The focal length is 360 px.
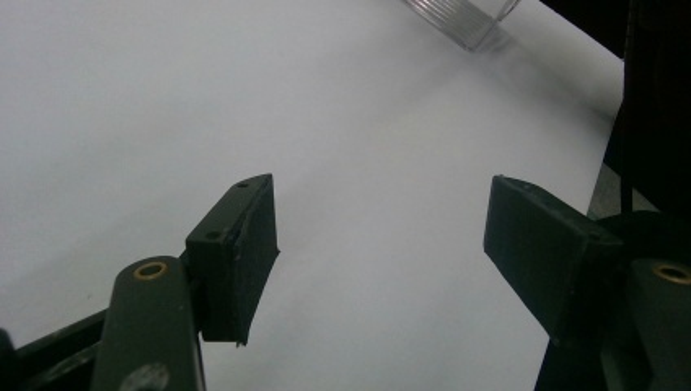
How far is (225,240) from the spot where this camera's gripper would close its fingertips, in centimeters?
5.3

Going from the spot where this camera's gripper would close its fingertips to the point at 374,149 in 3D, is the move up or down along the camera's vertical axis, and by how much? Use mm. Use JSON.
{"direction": "up", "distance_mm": 33}

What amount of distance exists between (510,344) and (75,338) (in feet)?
0.666

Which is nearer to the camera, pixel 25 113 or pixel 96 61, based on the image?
pixel 25 113

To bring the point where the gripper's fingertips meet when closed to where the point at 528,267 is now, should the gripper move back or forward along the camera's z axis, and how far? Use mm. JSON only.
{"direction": "back", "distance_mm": 25}

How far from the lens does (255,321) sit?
159 mm

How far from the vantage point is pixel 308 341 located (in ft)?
0.532

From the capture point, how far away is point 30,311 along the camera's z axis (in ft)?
0.439

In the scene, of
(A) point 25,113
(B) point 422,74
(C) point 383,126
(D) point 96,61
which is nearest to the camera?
(A) point 25,113

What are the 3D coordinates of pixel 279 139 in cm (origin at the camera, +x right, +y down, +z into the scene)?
(-4.0, -3.4, 21.4)

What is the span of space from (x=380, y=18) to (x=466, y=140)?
142mm

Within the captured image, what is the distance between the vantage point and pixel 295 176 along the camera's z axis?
0.205m

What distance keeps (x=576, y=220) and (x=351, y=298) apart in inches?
4.81

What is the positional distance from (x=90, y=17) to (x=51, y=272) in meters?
0.162

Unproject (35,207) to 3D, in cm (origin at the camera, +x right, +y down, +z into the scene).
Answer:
(-13.5, 0.5, 15.2)

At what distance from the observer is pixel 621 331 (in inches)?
2.60

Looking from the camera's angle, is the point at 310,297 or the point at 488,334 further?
the point at 488,334

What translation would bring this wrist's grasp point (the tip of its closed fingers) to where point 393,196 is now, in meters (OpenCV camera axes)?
(0.020, -0.002, 0.110)

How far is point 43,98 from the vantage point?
17.8cm

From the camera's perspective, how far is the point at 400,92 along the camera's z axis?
0.276 m

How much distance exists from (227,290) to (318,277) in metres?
0.110

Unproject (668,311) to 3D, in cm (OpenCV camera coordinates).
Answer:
(5.1, 1.8, 5.6)

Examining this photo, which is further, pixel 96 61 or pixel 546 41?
pixel 546 41

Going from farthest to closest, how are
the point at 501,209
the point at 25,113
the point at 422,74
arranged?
the point at 422,74 → the point at 25,113 → the point at 501,209

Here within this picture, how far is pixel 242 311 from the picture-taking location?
3.01 inches

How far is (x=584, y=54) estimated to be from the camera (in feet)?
1.405

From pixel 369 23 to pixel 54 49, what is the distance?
22.6 cm
